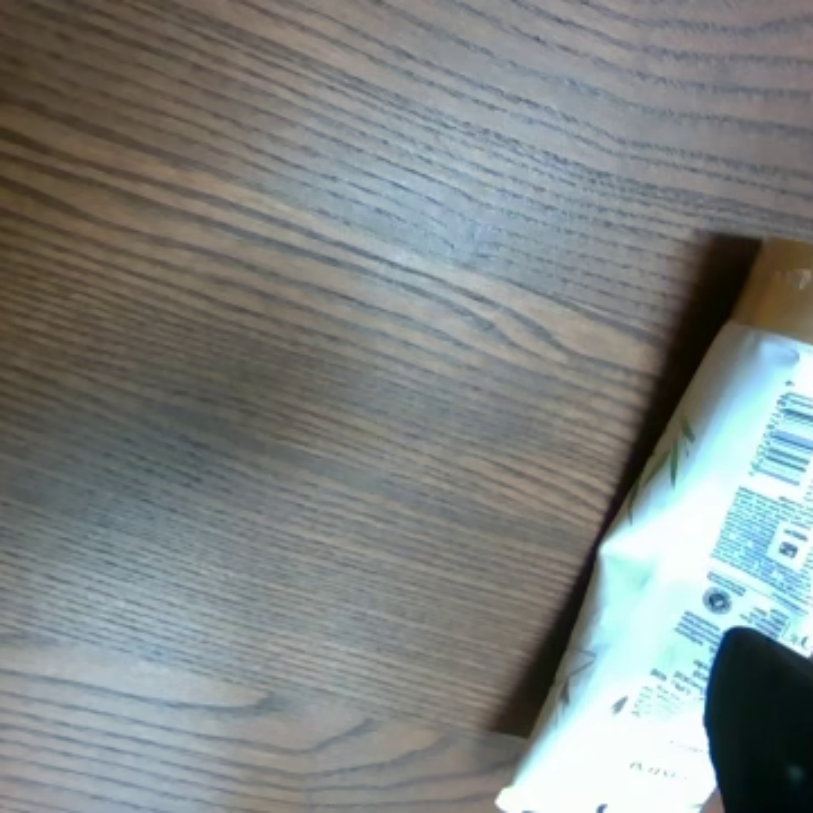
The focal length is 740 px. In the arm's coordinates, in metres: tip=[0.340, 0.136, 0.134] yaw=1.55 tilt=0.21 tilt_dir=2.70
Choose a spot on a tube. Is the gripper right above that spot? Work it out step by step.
Tube: pixel (728, 545)
Spot straight below the gripper: (267, 395)
Gap right in the image ~ 0.149 m
Gap up in the image ~ -0.047 m
Image right, in the arm's axes = (cos(yaw), sin(yaw)) = (cos(1.55), sin(1.55)) = (0.021, 1.000)
Image up, in the arm's axes = (-sin(yaw), cos(yaw)) = (-1.000, 0.021)
Move = gap right * image right + gap up * image up = 0.149 * (0.021, 1.000) + (-0.047) * (-1.000, 0.021) = (0.050, 0.148) m
New position = tip + move = (0.340, 0.136) + (0.050, 0.148) = (0.390, 0.284) m
Distance to move = sqrt(0.050**2 + 0.148**2) = 0.156 m
Lined up (within 0.02 m)? 0.156 >= 0.02, so no
